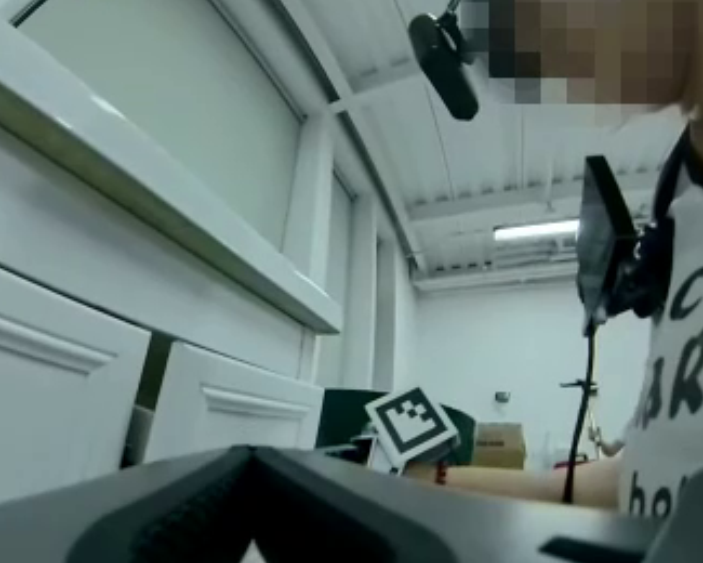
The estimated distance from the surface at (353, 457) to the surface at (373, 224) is 2.71 m.
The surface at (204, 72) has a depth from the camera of 1.27 m.
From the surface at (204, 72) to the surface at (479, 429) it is 3.12 m.
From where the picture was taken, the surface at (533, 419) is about 3.72 m away.
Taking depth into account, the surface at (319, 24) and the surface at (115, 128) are 2.26 m apart.
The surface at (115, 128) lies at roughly 0.19 m from the camera.
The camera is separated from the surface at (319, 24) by 1.84 m.
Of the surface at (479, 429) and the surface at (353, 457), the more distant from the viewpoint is the surface at (479, 429).
